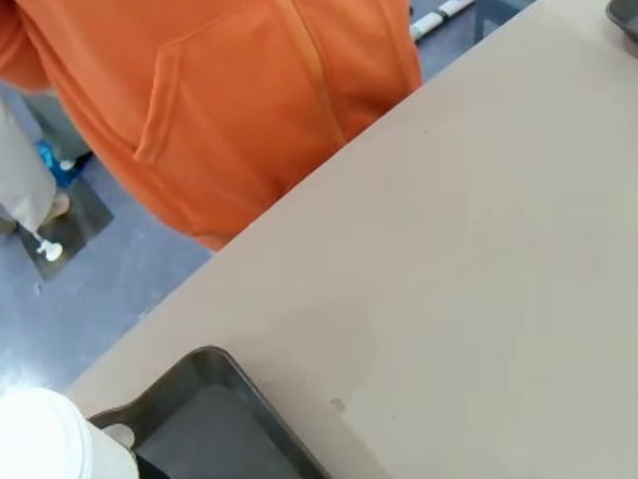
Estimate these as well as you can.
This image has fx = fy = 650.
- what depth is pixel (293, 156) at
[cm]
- Depth: 67.6cm.
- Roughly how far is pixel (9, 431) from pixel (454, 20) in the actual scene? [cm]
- Roughly 200.6cm.
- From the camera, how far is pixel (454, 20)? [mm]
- Around 2046mm.
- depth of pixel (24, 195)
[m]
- Pixel (24, 195) sits about 1.827m away.
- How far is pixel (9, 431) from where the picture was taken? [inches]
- It's 12.9in away.
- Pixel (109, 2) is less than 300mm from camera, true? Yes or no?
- No.
